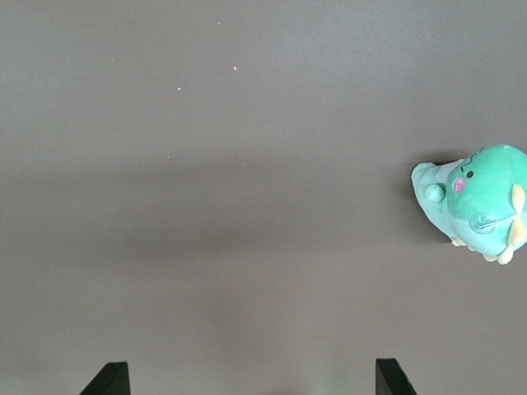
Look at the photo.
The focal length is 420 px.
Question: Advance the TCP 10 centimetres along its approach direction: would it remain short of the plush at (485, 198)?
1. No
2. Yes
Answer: 2. Yes

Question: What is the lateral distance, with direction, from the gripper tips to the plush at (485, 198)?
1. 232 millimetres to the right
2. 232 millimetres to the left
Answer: 1. 232 millimetres to the right

